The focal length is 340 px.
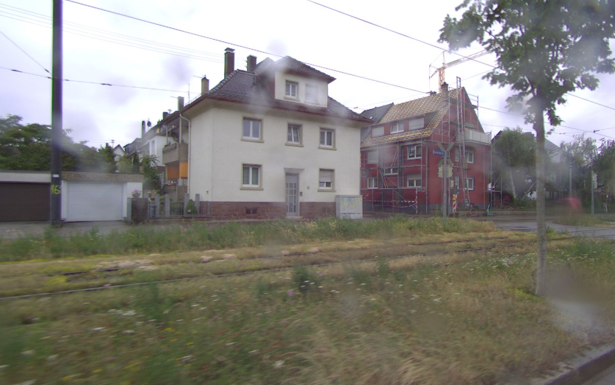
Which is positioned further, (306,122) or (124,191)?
(306,122)

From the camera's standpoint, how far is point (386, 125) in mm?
36513

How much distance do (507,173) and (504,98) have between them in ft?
126

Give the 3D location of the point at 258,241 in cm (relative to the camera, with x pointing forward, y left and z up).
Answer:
(1095, 159, -152)

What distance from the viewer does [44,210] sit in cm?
1860

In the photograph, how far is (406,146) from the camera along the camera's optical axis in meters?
34.2

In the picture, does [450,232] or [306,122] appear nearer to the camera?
[450,232]

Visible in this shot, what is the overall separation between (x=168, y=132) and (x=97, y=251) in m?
21.8

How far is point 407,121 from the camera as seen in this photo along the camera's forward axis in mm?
34539

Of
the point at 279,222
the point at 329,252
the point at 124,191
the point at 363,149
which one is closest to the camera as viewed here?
the point at 329,252

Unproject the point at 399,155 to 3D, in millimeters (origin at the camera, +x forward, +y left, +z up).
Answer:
(33923, -9112, 3514)

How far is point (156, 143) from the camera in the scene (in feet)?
92.1

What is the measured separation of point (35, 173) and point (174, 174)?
29.3 ft

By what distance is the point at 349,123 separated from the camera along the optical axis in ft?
80.3

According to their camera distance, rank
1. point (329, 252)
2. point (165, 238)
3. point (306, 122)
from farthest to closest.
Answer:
1. point (306, 122)
2. point (165, 238)
3. point (329, 252)

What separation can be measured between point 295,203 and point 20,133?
2021 cm

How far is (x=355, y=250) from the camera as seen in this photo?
933 cm

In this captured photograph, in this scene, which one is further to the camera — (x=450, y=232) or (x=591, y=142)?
(x=591, y=142)

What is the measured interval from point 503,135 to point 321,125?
24690 millimetres

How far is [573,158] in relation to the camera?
43.3 meters

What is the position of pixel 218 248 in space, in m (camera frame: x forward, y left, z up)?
(9.08, 2.37, -1.45)

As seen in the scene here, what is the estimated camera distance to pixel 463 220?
17440 mm

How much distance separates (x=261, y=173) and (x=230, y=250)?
12.2 m
